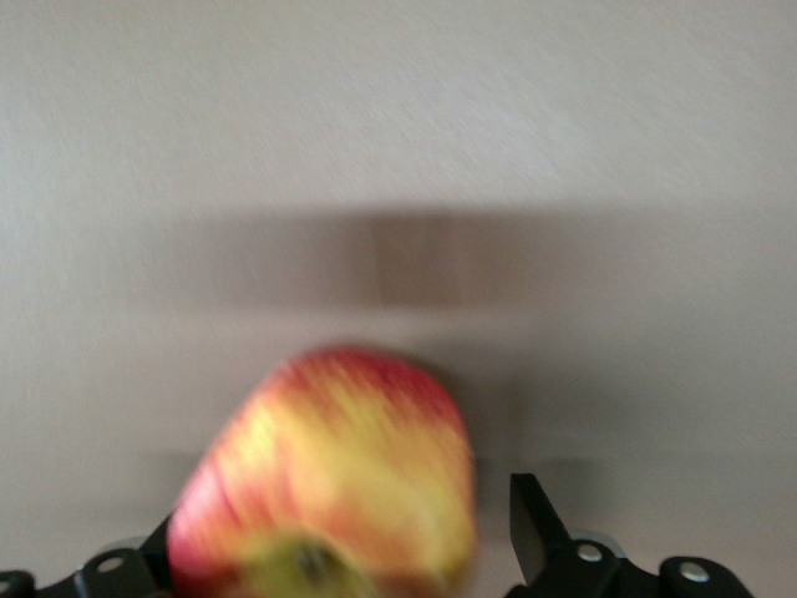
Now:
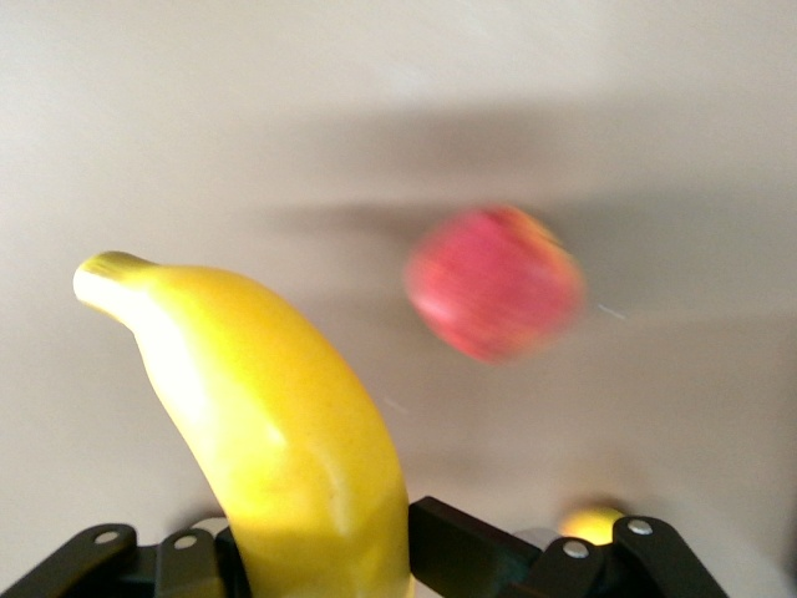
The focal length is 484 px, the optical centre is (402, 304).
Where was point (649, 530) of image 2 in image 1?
on the gripper
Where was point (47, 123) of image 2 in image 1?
out of view
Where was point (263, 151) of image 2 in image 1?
[166, 345]
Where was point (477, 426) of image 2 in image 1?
out of view
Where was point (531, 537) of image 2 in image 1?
on the gripper
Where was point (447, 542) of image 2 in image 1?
on the gripper
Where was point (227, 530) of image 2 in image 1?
on the gripper
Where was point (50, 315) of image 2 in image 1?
out of view
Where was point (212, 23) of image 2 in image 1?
[97, 141]
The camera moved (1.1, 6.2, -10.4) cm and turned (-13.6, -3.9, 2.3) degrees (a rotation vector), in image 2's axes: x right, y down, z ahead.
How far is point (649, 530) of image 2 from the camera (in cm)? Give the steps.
Match in image 1: it moves with the camera, so can't triangulate
Depth ≈ 10.6 cm
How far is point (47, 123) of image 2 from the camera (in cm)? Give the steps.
Match in image 1: out of view, so can't triangulate
Depth ≈ 27.0 cm
